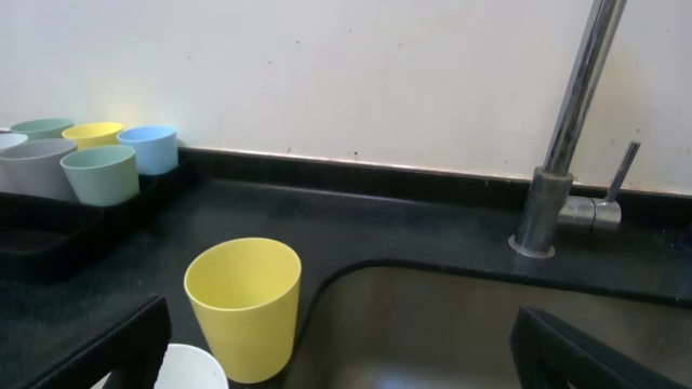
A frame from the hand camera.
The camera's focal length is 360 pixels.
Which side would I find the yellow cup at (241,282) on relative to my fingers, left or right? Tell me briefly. Easy: left.
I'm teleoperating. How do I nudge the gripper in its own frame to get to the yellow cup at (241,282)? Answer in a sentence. The gripper should go 8.0 cm to the left, 11.0 cm down and 13.1 cm forward.
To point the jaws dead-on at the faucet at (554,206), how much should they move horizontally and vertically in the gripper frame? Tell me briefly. Move 20.6 cm to the right and 10.2 cm down.
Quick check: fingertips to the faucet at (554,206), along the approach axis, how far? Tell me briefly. Approximately 23.9 cm.
